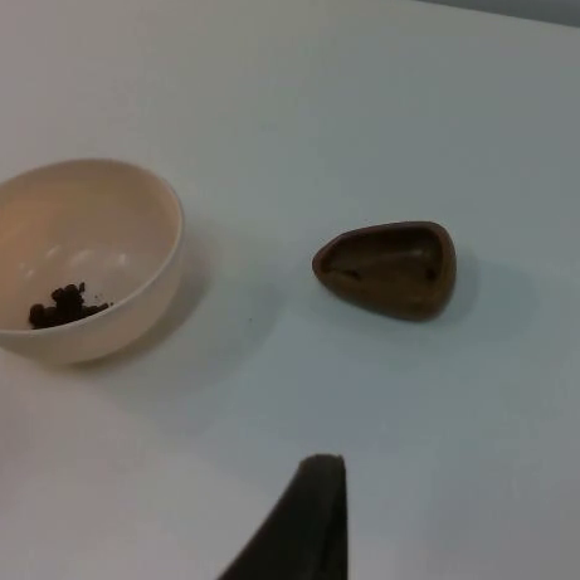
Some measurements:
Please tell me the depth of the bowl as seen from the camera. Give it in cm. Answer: 53.4
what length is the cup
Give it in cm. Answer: 9.4
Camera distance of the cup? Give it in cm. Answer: 51.7
